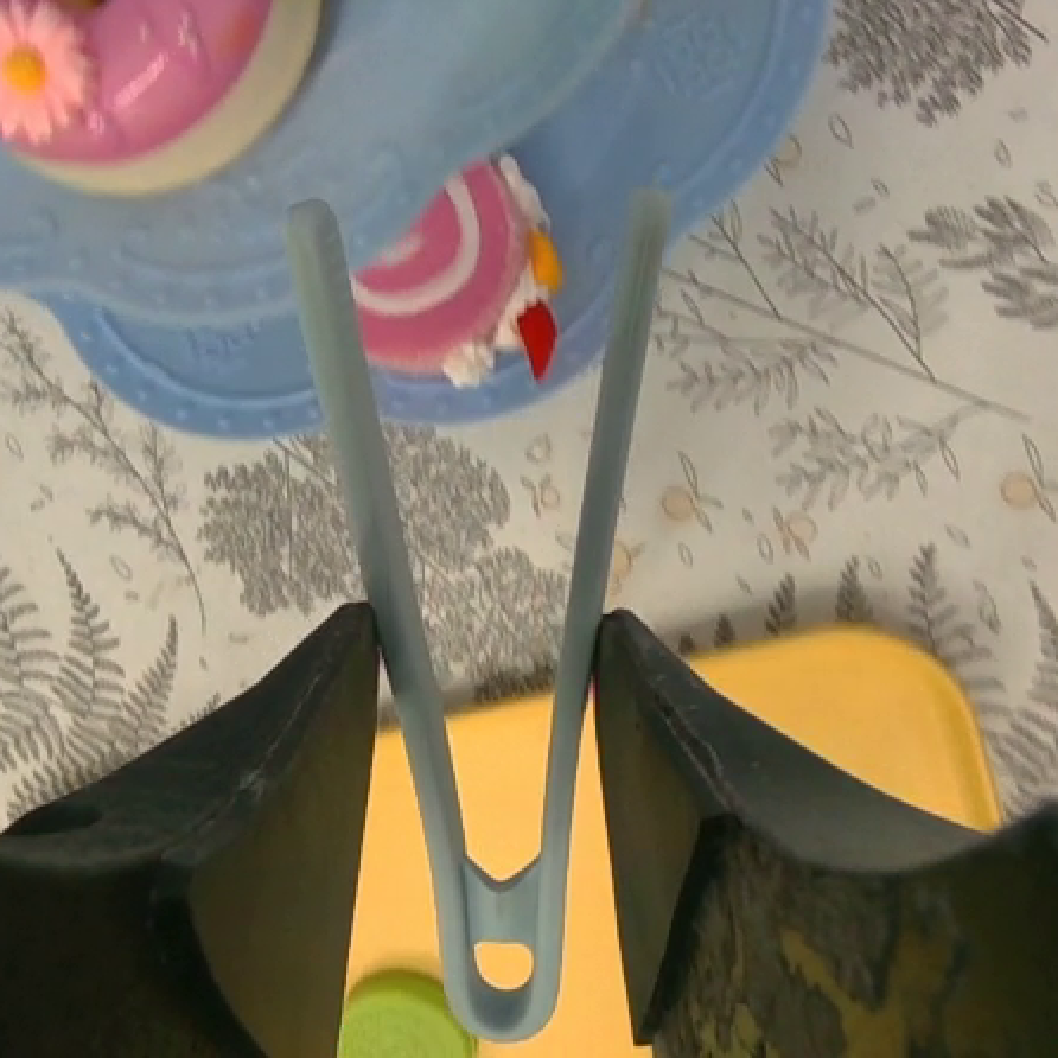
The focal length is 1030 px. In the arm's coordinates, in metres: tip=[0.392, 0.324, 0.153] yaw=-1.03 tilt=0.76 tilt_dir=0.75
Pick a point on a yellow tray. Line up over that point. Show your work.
Yellow tray: at (840, 684)
Where the gripper would land: (592, 496)
Offset right in the image: about 0.068 m
Offset up in the image: about -0.049 m
Image right, in the arm's axes = (cos(yaw), sin(yaw)) = (cos(-1.03), sin(-1.03)) = (0.515, -0.857)
Image up, in the arm's axes = (-sin(yaw), cos(yaw)) = (0.857, 0.515)
Move = offset right * image right + offset up * image up = 0.068 * (0.515, -0.857) + (-0.049) * (0.857, 0.515) = (-0.007, -0.084) m
Target = tip + move = (0.392, 0.324) + (-0.007, -0.084) = (0.385, 0.240) m
Length of the move = sqrt((-0.007)^2 + (-0.084)^2) = 0.084 m
Already lined up (within 0.02 m)? 0.084 >= 0.02, so no
